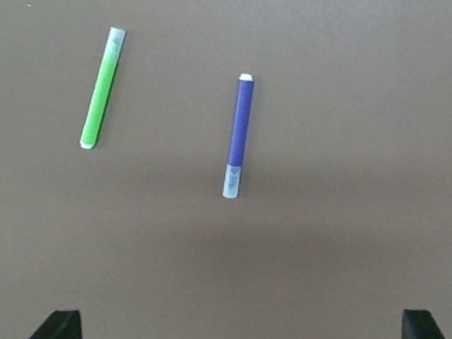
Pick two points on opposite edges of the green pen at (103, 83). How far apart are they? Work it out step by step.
Physical size ≈ 13.2 cm
Opposite edges: (86, 149), (118, 29)
Size in the image = sqrt((118 - 86)^2 + (149 - 29)^2) = 124 px
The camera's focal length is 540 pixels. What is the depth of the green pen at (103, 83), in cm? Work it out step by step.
Distance = focal length * physical size / size in the image = 540 * 13.2 / 124 = 57.5 cm
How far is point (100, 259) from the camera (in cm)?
59.6
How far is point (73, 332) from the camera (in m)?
0.147
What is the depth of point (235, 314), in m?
0.598
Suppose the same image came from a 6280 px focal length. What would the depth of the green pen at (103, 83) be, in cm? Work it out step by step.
Distance = focal length * physical size / size in the image = 6280 * 13.2 / 124 = 668.5 cm
